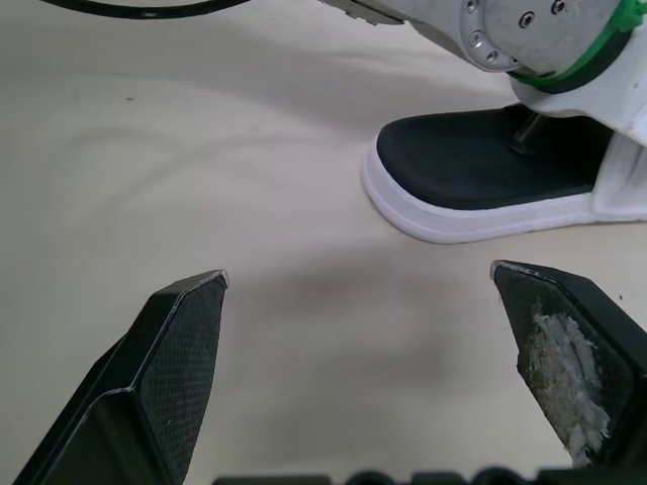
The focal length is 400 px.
Prompt: Now determine: the point at [162, 351] or the point at [507, 53], which is farther from the camera?
Response: That would be the point at [507, 53].

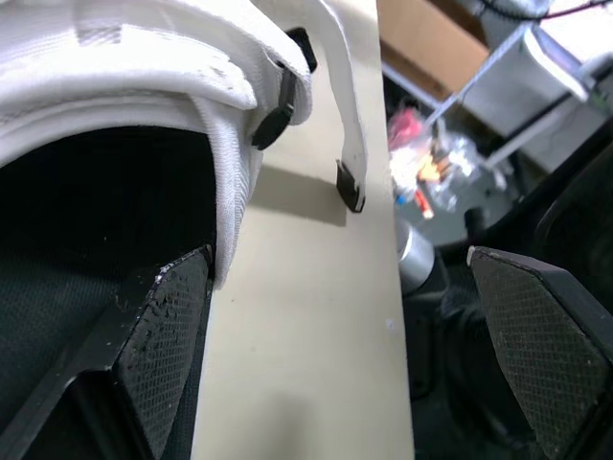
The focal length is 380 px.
Prompt: Now determine: the point at [394, 340] or the point at [192, 310], which is farther from the camera?
Response: That would be the point at [394, 340].

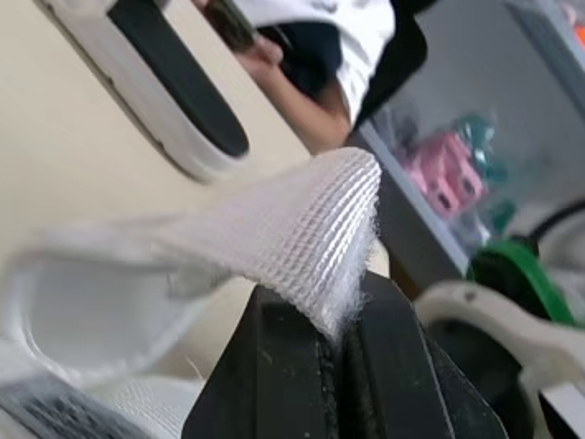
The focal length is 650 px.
Prompt: Now determine: the point at [567, 287] or the point at [348, 84], which is farther from the camera?
Response: That would be the point at [348, 84].

